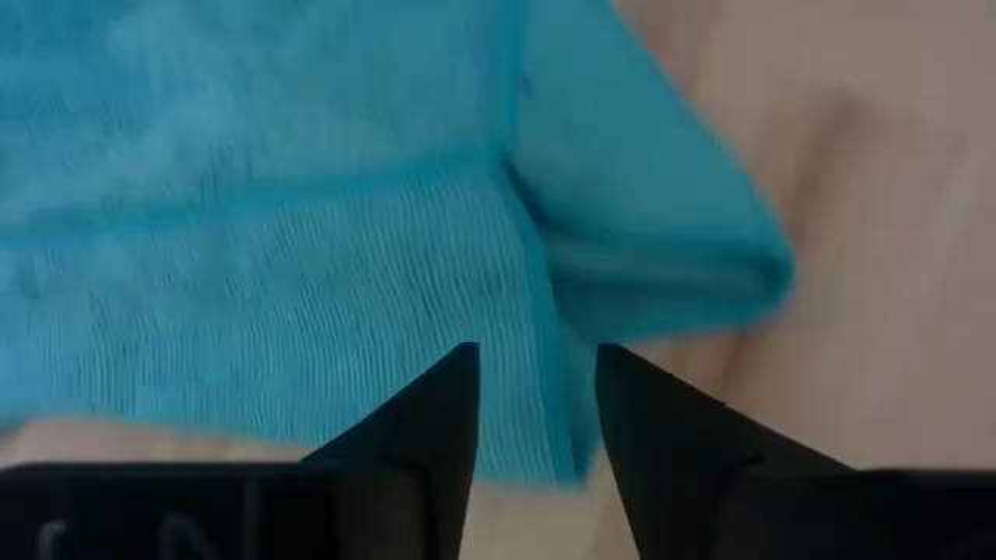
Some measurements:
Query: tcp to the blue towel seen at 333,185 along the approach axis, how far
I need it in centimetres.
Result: 4.4 centimetres forward.
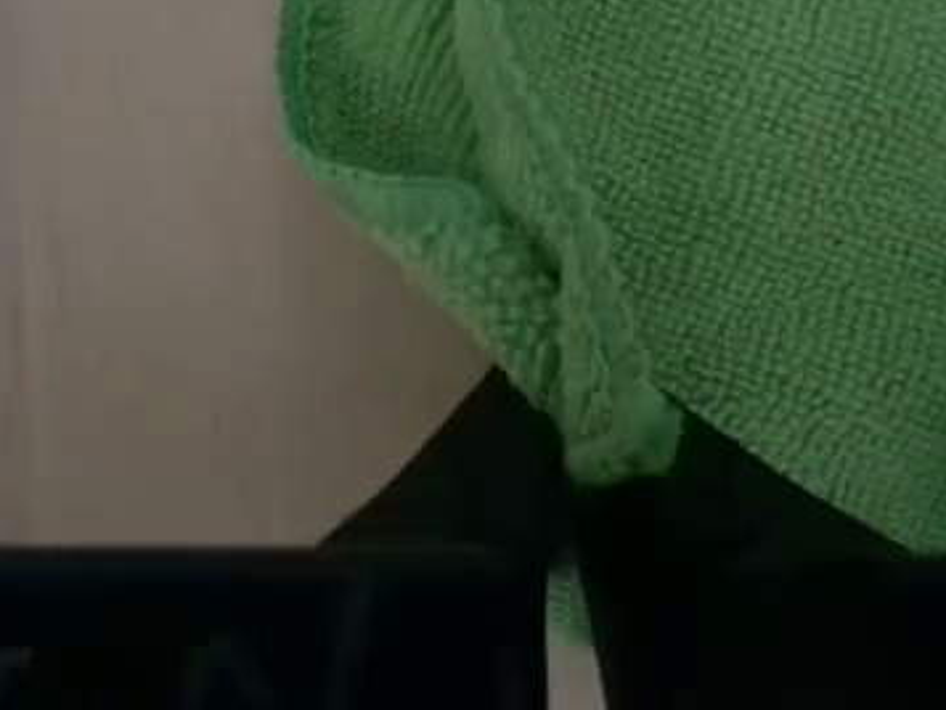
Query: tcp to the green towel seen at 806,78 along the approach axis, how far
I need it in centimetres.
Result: 1.0 centimetres forward.
